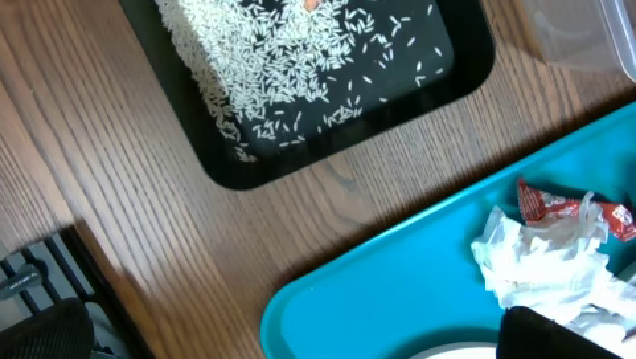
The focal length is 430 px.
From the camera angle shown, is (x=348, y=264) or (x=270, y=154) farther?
(x=348, y=264)

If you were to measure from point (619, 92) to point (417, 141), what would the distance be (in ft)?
0.453

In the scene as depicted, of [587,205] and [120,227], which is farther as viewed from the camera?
[120,227]

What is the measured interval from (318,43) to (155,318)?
0.243 meters

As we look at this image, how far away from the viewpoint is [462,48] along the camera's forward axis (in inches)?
10.89

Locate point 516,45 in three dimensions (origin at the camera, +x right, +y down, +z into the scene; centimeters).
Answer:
(13.1, -8.9, 28.8)

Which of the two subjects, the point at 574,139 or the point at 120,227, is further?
the point at 120,227

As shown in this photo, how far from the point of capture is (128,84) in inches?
11.42

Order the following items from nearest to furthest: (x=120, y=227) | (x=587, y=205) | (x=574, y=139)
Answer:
1. (x=587, y=205)
2. (x=574, y=139)
3. (x=120, y=227)

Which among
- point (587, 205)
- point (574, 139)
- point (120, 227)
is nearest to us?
point (587, 205)

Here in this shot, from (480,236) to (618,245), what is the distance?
0.097m

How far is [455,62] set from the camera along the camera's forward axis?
28.5cm

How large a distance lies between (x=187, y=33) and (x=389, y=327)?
0.259m

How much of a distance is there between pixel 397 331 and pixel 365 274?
0.054 m

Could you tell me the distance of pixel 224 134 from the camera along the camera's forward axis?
0.296 metres

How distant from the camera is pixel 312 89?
289mm

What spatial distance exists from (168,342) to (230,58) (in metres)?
0.227

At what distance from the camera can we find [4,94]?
29.0 cm

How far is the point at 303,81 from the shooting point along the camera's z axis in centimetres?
28.8

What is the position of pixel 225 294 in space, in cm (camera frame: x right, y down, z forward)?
(-7.2, 8.9, 33.0)

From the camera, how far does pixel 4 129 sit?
296mm

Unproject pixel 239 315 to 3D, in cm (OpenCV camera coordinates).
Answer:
(-6.1, 10.6, 33.5)

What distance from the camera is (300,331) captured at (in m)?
0.334
